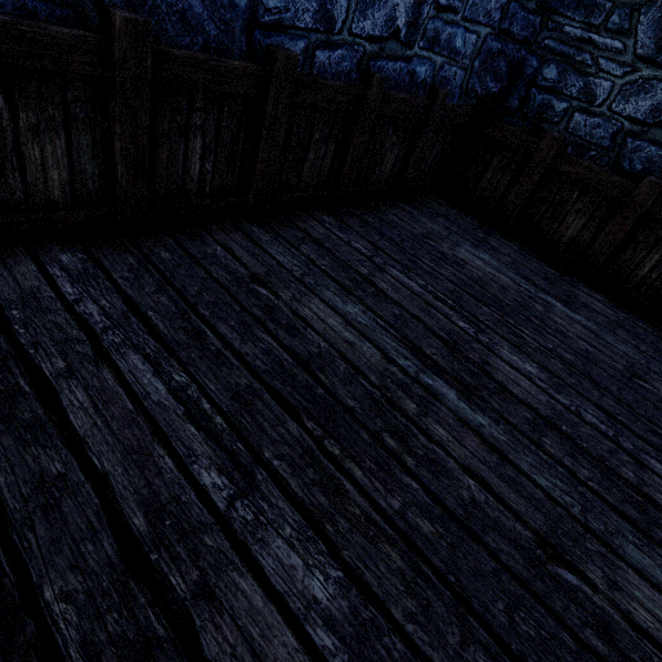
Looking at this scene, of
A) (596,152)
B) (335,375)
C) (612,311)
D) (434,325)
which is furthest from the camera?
(596,152)

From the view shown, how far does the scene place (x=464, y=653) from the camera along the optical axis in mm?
1332

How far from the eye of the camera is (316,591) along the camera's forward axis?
134cm

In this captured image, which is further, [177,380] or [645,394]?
[645,394]

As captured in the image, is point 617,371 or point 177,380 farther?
point 617,371

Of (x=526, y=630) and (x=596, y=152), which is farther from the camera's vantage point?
(x=596, y=152)

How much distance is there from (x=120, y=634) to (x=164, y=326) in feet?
4.08

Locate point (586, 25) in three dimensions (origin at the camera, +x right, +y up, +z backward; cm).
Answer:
(251, 300, -395)

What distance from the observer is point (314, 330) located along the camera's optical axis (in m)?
2.37

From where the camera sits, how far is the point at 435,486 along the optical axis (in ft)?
5.85

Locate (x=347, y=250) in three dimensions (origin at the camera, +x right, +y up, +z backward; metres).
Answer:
(0.13, 0.63, -3.20)

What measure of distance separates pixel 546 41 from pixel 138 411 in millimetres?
5067

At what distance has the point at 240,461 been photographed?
160 centimetres

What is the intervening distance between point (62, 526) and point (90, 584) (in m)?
0.20

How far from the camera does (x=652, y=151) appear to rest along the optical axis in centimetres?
392

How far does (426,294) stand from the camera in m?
3.05

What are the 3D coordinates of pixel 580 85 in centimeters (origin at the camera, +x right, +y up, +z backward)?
(256, 252, -415)

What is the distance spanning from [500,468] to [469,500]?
30 centimetres

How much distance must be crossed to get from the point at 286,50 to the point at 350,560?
2688mm

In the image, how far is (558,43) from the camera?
13.5 feet

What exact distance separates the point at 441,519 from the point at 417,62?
3547mm

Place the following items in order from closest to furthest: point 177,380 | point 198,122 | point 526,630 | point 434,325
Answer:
point 526,630 < point 177,380 < point 198,122 < point 434,325

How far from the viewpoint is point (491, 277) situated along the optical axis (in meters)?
3.65
